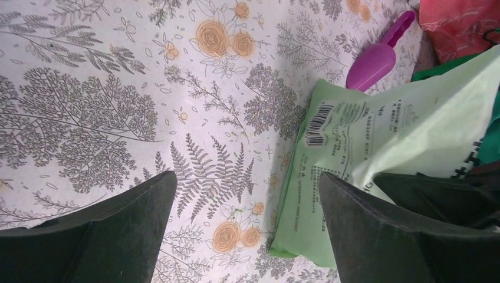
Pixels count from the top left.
[request] Say someone nudges the light green bag seen at (407, 131) straight away from the middle of the picture. Would it slide right or left?
[reply] right
[request] Suppose the planner mirrors the frame horizontally. Which side, left or right, holds the purple scoop seen at (374, 64)?
[reply] left
